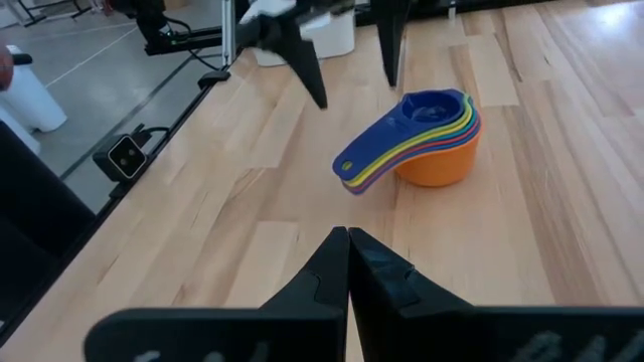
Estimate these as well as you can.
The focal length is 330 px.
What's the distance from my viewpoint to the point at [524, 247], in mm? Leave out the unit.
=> 254
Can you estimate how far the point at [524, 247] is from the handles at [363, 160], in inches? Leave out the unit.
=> 5.6
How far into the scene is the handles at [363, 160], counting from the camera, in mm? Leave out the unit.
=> 270
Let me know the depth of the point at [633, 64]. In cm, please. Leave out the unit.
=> 38.6
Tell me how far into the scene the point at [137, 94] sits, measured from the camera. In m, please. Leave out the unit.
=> 2.743
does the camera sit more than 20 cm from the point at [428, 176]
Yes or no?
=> yes
